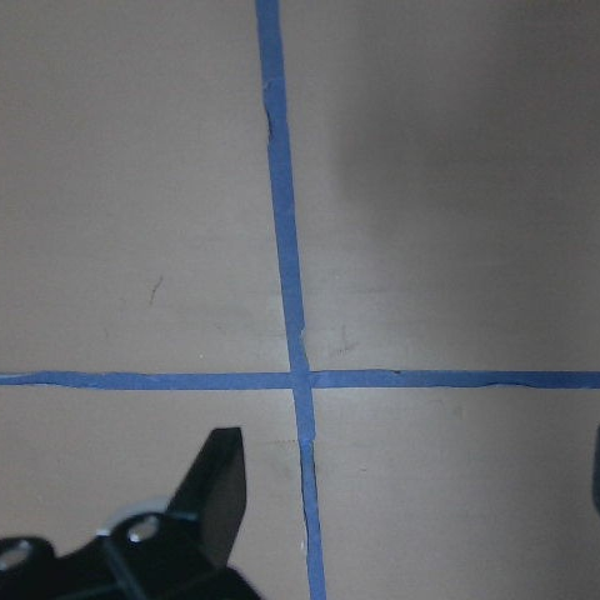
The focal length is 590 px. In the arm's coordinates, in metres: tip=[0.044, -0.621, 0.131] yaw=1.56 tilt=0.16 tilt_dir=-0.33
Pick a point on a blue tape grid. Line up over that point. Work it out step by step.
Blue tape grid: pixel (300, 380)
Where the gripper would land: (419, 280)
Error right in the image: about -0.061 m
Error up in the image: about -0.056 m
Image right, in the arm's axes = (cos(yaw), sin(yaw)) = (cos(1.56), sin(1.56)) = (0.011, 1.000)
Image up, in the arm's axes = (-sin(yaw), cos(yaw)) = (-1.000, 0.011)
Move = error right * image right + error up * image up = -0.061 * (0.011, 1.000) + (-0.056) * (-1.000, 0.011) = (0.055, -0.062) m
Goal = tip + move = (0.044, -0.621) + (0.055, -0.062) = (0.099, -0.683) m
Length of the move = sqrt(0.055^2 + (-0.062)^2) = 0.083 m
Lined up before the move (within 0.02 m)? 0.083 >= 0.02, so no
